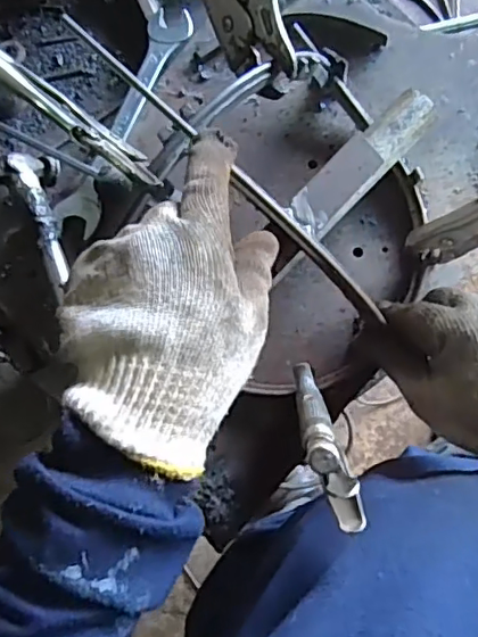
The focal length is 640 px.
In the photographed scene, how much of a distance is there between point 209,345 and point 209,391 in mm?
21

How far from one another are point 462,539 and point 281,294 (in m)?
0.23

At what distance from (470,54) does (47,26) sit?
36.5 cm

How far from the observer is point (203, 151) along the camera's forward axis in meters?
0.34

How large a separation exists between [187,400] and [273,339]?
7.60 inches

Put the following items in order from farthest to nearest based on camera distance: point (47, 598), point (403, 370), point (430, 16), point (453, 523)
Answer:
point (430, 16)
point (403, 370)
point (453, 523)
point (47, 598)

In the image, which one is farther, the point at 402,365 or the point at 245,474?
the point at 245,474

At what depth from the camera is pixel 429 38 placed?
496 mm

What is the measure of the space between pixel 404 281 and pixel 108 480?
27.8cm

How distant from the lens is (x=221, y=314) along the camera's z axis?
0.29 m

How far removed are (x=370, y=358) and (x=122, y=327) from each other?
20.3cm

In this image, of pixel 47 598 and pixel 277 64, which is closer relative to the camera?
pixel 47 598

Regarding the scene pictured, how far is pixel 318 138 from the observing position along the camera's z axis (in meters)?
0.50

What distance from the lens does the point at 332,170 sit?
388mm

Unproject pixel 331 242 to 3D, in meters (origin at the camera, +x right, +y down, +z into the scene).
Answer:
(0.070, -0.057, 0.473)

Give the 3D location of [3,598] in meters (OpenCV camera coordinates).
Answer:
(-0.095, 0.113, 0.274)

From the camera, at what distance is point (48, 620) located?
274 mm

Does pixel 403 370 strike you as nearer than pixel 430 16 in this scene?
Yes

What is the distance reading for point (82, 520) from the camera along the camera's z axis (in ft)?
0.88

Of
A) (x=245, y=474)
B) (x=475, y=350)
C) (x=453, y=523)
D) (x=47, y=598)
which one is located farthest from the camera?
(x=245, y=474)

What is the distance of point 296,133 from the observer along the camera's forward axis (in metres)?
0.50

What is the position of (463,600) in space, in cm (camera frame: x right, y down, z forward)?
(9.1, 11.2, 26.8)

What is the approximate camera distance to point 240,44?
1.344 feet
